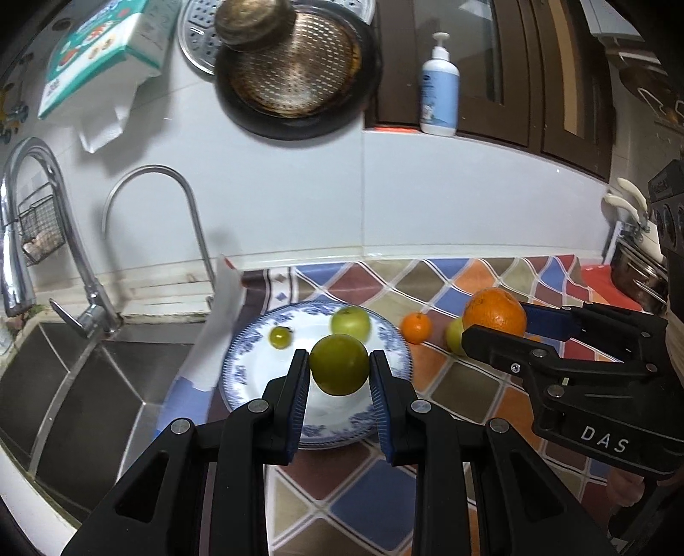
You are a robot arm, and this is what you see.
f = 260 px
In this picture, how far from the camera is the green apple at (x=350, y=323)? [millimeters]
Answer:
300 mm
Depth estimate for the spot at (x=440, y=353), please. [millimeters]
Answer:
306 mm
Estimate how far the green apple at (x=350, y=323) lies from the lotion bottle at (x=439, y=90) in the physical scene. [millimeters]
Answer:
370 mm
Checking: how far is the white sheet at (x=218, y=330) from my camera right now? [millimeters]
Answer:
319 mm
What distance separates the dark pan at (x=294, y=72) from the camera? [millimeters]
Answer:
237 mm
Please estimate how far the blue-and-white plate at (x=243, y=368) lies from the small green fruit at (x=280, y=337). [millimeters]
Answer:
59 mm
